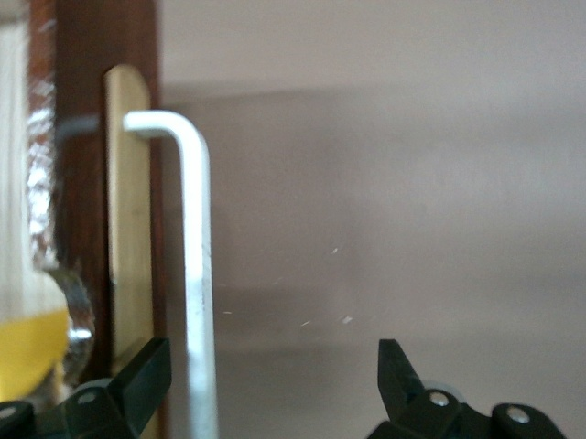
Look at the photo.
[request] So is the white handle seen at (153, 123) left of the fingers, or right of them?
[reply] left
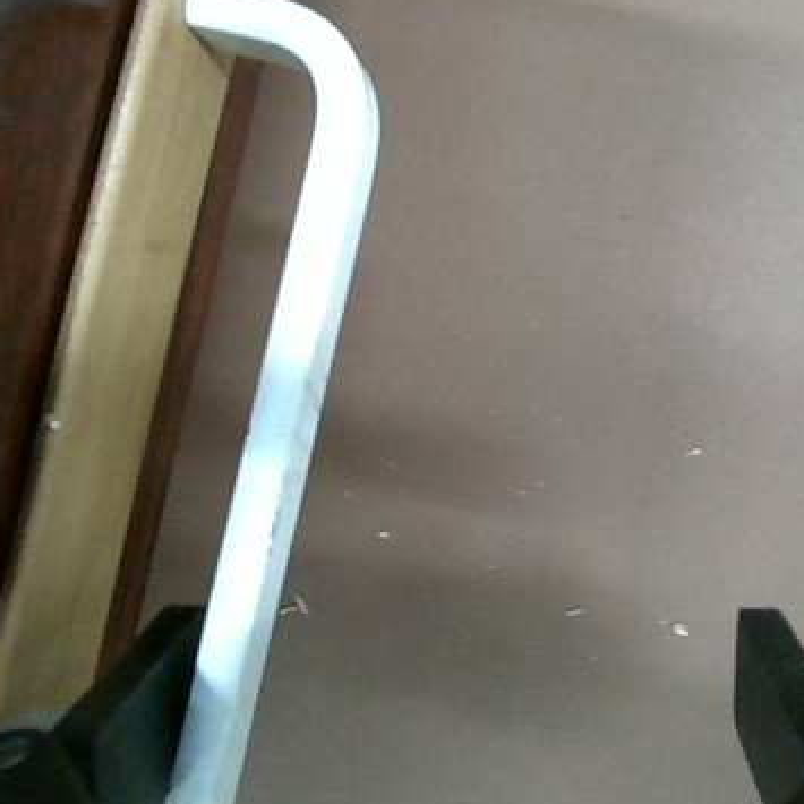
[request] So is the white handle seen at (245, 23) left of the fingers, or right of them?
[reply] left
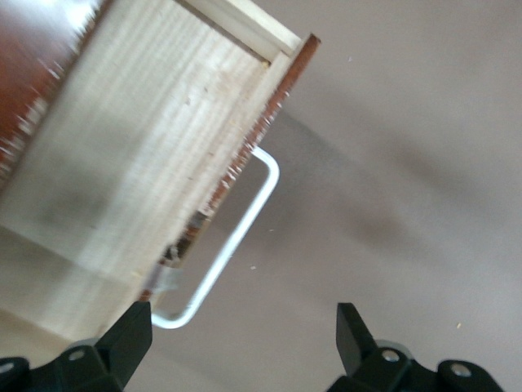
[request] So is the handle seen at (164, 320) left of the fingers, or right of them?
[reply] left
